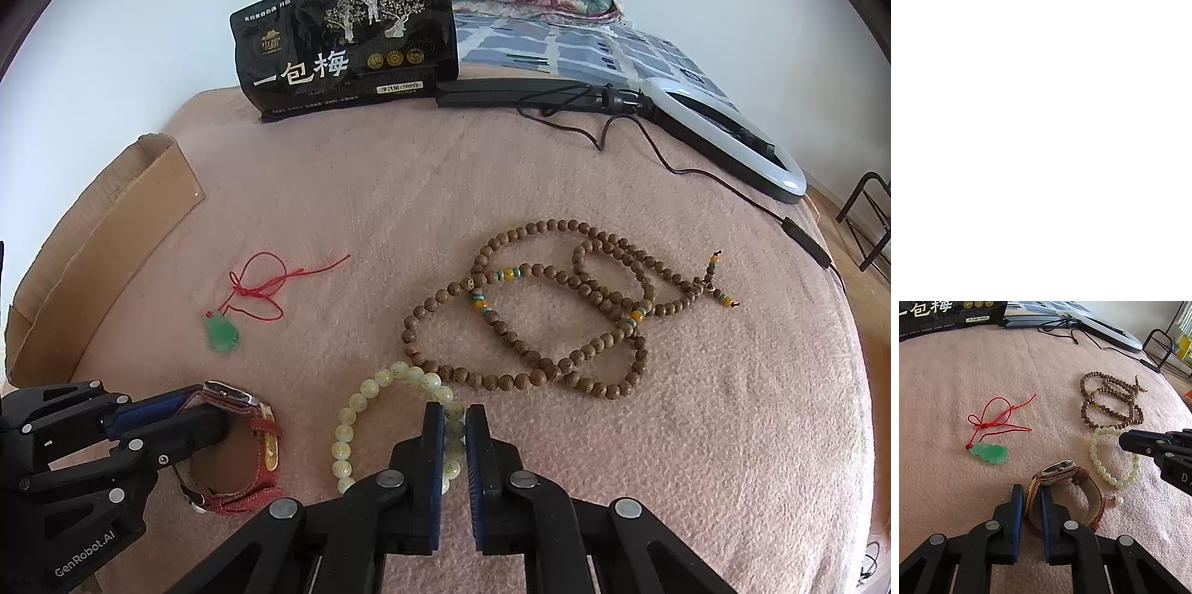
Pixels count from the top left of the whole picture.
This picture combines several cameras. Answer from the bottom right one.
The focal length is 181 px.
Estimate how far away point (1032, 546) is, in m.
0.109
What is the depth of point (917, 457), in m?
0.125
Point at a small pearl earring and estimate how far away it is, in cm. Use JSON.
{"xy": [1118, 501], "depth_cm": 13.8}
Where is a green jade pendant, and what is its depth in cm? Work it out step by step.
Pixel: (989, 453)
Edges: (968, 450), (1007, 457)
Apparent size = √((1007 − 968)² + (457 − 450)²) = 40 px
Physical size ≈ 3.2 cm
Depth = focal length × physical size ÷ apparent size = 181 × 3.2 ÷ 40 = 14.5 cm
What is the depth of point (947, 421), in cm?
15.0
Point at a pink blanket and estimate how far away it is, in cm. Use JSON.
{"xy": [912, 494], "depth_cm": 10.9}
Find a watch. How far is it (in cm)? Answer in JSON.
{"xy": [1058, 468], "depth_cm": 12.2}
